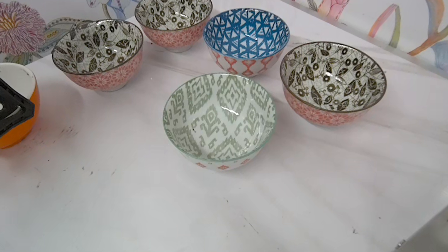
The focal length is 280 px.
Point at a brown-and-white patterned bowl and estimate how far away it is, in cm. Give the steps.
Location: (96, 55)
Endpoints: (52, 52), (141, 57)
Apparent size = sqrt((141 - 52)**2 + (57 - 52)**2) = 89 px
Actual size ~ 12.1 cm
Depth = focal length * actual size / apparent size = 280 * 12.1 / 89 = 38.1 cm
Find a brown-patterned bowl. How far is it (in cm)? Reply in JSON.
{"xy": [334, 80], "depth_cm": 36.8}
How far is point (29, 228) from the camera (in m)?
0.28
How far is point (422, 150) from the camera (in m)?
0.32
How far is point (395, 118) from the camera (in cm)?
35.3
